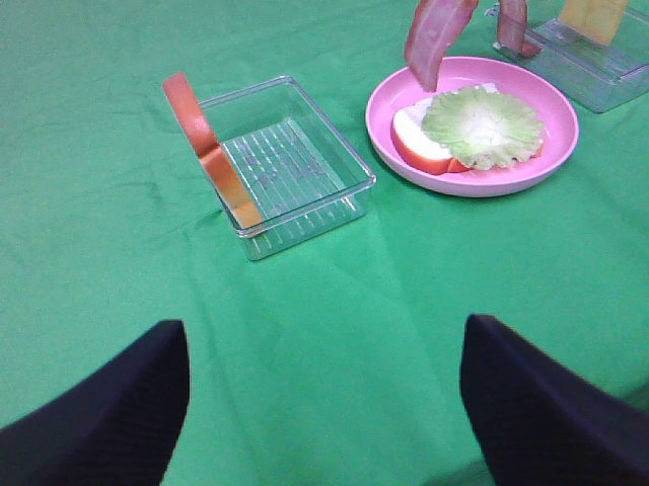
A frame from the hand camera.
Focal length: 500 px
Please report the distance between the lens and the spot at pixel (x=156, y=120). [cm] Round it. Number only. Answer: 59
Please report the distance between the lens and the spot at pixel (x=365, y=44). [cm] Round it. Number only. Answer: 68
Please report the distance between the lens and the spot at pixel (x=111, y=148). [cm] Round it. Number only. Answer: 56
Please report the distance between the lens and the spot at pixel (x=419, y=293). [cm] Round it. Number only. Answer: 42
